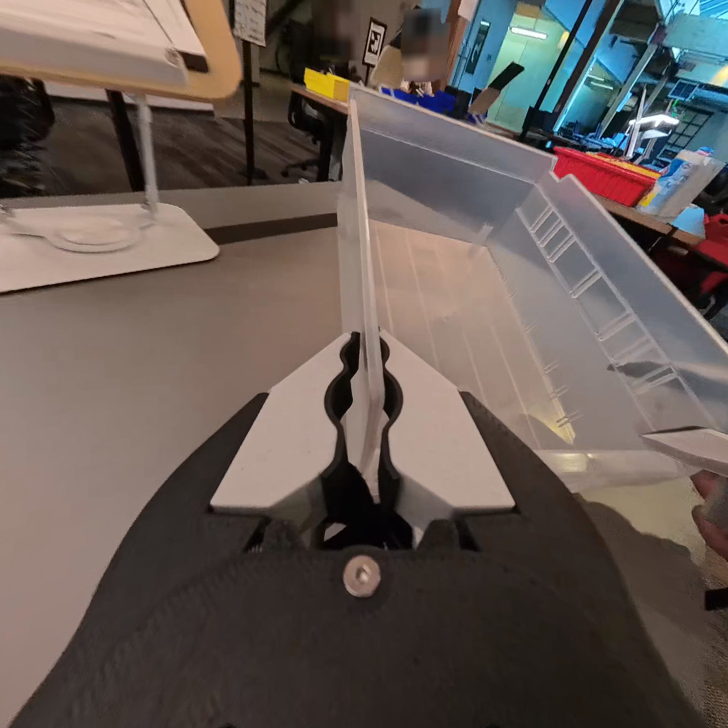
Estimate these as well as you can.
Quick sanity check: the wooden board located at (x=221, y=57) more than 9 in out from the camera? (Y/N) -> Y
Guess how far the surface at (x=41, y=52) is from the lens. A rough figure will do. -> 9 in
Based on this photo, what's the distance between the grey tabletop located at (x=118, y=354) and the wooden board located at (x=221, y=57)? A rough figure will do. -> 12 in
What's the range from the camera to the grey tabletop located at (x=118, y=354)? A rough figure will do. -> 10 in
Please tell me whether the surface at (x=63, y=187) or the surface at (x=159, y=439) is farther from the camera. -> the surface at (x=63, y=187)
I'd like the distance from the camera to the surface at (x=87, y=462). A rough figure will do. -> 8 in
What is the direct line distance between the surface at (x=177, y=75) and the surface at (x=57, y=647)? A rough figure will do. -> 16 in
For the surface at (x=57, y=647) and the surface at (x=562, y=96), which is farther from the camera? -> the surface at (x=562, y=96)
